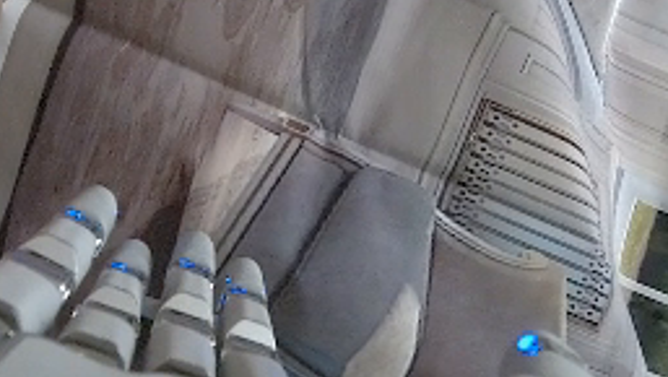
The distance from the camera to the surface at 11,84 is 17.7 in.
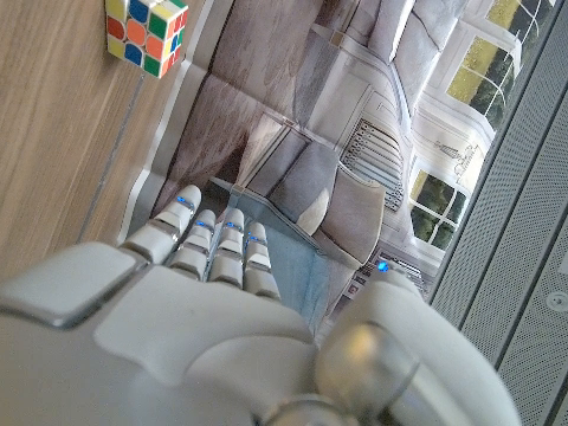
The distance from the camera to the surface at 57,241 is 12.2 in.
